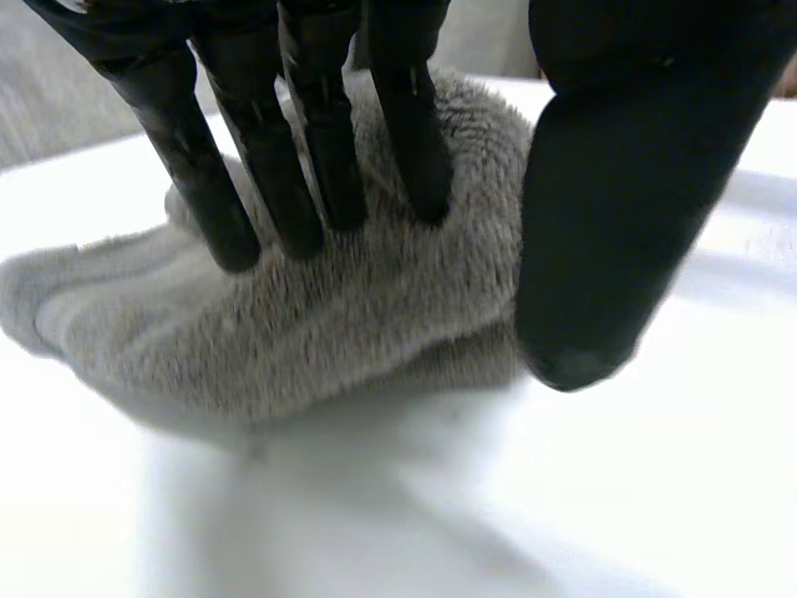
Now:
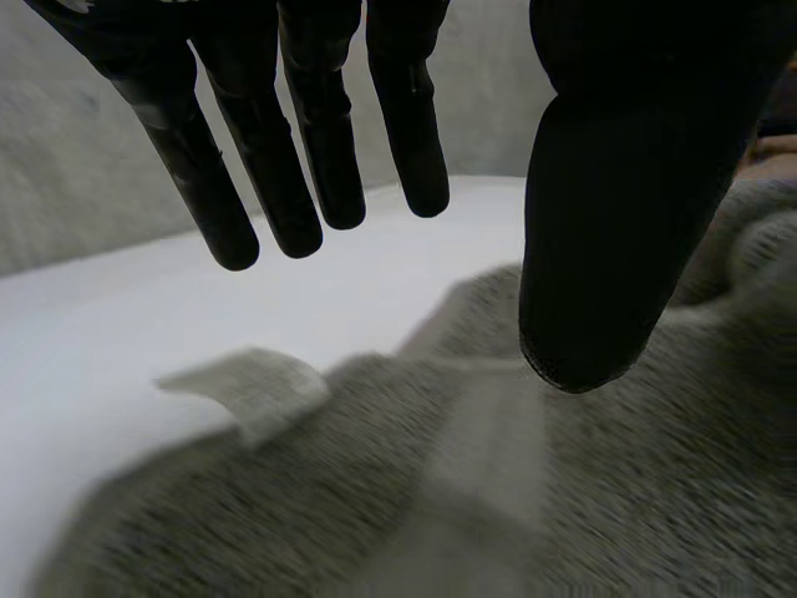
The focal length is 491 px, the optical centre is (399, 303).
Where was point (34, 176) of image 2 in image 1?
[19, 89]
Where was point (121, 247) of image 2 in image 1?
[96, 144]
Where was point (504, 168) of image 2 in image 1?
[465, 61]
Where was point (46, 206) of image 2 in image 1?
[33, 112]
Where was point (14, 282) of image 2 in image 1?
[17, 172]
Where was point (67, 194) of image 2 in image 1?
[47, 103]
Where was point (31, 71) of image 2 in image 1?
out of view
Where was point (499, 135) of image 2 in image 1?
[458, 27]
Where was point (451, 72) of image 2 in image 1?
out of view
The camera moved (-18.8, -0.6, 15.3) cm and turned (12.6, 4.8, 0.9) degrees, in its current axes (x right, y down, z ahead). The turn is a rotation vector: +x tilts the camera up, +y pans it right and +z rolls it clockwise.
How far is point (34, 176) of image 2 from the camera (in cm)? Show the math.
In image 1: (19, 89)
Lens distortion: small
Corrected for the turn = (19, 89) rotated by (-12.6, -4.8, -0.9) degrees = (-24, 204)
Disparity in x = -24 - 34 = -58 px
Pixels from centre = -24 - 399 = -423 px
Depth = (focal length × move right - pixels from centre × move ahead) / disparity = (491 × (-18.8) - (-423) × 15.3) / (-58) = (-9230.8 - (-6471.9)) / (-58) = -2758.9 / (-58) = 47.6 cm
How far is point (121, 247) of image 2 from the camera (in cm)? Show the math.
In image 1: (96, 144)
Lens distortion: small
Corrected for the turn = (96, 144) rotated by (-12.6, -4.8, -0.9) degrees = (50, 257)
Disparity in x = 50 - 121 = -71 px
Pixels from centre = 50 - 399 = -349 px
Depth = (focal length × move right - pixels from centre × move ahead) / disparity = (491 × (-18.8) - (-349) × 15.3) / (-71) = (-9230.8 - (-5339.7)) / (-71) = -3891.1 / (-71) = 54.8 cm
